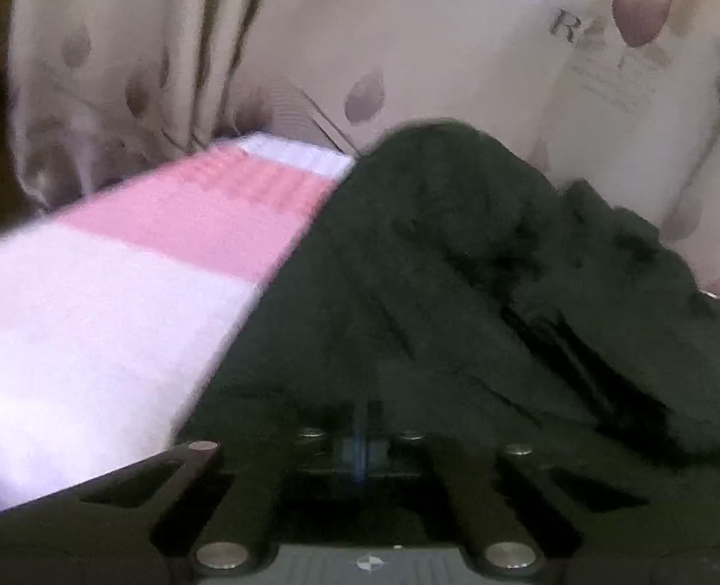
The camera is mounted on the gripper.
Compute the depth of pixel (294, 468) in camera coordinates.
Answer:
8.9 centimeters
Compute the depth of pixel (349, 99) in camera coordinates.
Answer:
65.4 centimeters
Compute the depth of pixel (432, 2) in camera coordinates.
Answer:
56.4 centimeters
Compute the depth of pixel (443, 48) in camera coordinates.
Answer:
59.7 centimeters
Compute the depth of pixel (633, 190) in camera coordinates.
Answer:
61.1 centimeters
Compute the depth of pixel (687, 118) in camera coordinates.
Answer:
53.9 centimeters
